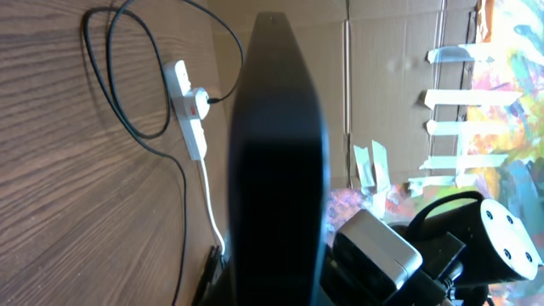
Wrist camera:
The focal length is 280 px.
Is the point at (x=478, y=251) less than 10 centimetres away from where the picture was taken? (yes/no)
no

